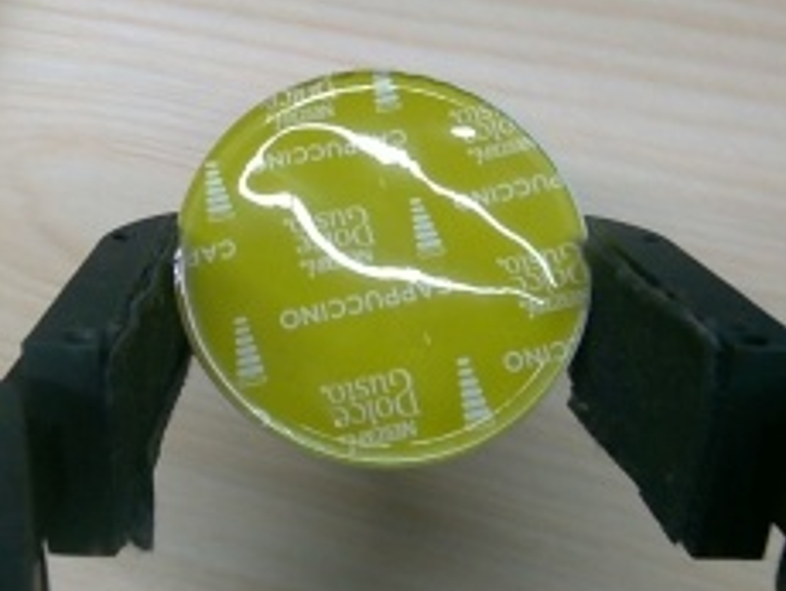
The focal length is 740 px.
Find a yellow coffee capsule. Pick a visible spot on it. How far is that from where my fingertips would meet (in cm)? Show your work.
Where the fingertips would meet: at (368, 275), depth ≈ 11.2 cm
Yellow coffee capsule: at (384, 271), depth ≈ 8.0 cm
Forward = object depth - fingertip depth = 8.0 - 11.2 = -3.2 cm
Right of the fingertips ≈ -0.1 cm
Down from the fingertips ≈ -0.3 cm
Straight-line distance = √(forward² + right² + down²) = √((-3.2)² + (-0.1)² + (-0.3)²) = 3.2 cm
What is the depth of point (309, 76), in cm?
17.3
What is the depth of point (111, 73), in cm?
17.6
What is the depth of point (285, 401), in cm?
7.8
